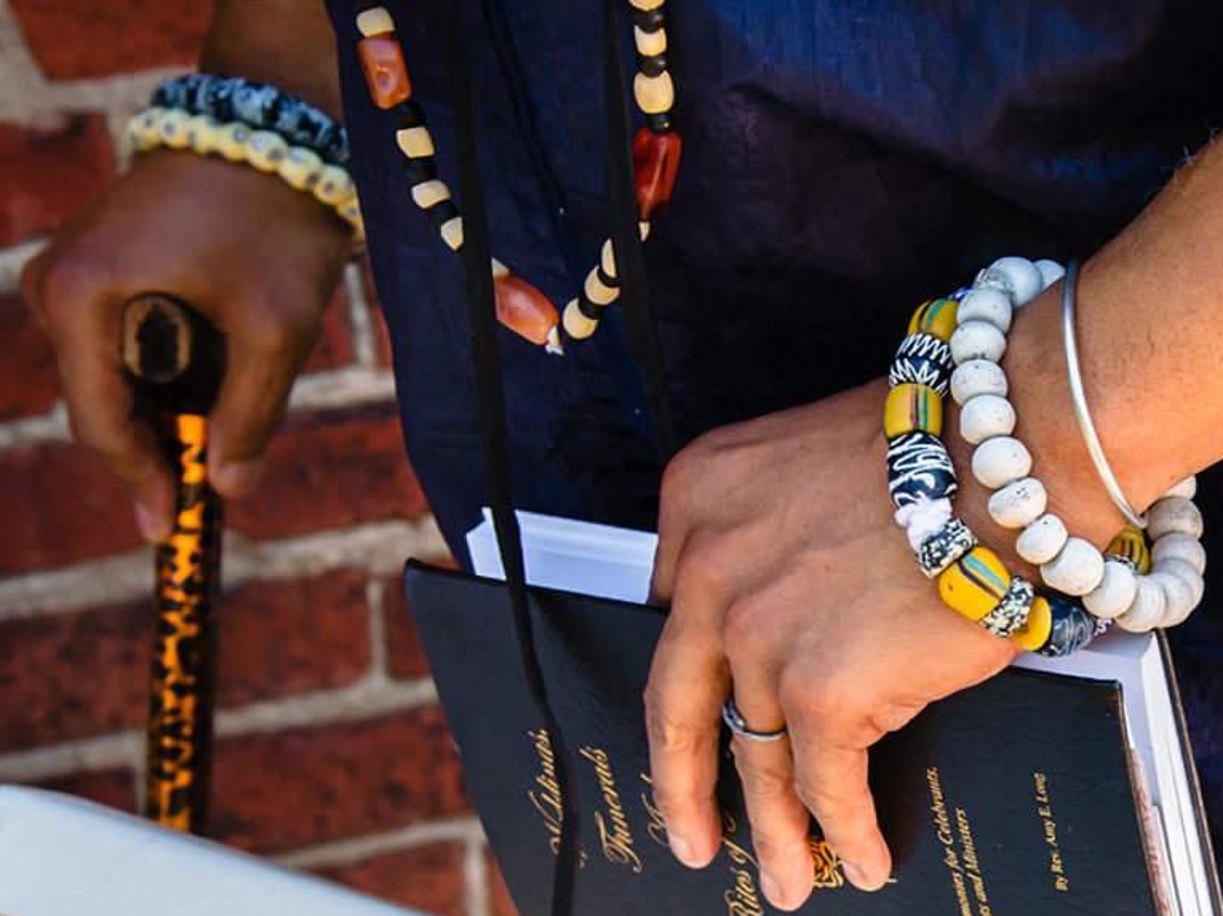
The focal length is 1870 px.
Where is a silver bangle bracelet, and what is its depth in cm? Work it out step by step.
Pixel: (1078, 395)
Edges: (1068, 264), (1131, 523)
Apparent span = √((1131 - 1068)² + (523 - 264)²) = 267 px
Actual span ≈ 6.1 cm
Distance from the camera = focal length · actual span / apparent span = 1870 · 6.1 / 267 = 42.7 cm
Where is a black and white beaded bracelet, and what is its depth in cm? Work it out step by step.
Pixel: (254, 111)
Edges: (162, 82), (347, 139)
Apparent span = √((347 - 162)² + (139 - 82)²) = 194 px
Actual span ≈ 6.6 cm
Distance from the camera = focal length · actual span / apparent span = 1870 · 6.6 / 194 = 63.6 cm
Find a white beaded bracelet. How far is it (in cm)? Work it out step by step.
Pixel: (1022, 501)
Edges: (963, 294), (1156, 625)
Apparent span = √((1156 - 963)² + (625 - 294)²) = 383 px
Actual span ≈ 8.8 cm
Distance from the camera = focal length · actual span / apparent span = 1870 · 8.8 / 383 = 43.0 cm
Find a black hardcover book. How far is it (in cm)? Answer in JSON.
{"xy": [966, 891], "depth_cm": 46.9}
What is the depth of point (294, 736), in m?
0.894
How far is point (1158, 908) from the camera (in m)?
0.443
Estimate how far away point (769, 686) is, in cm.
45.3
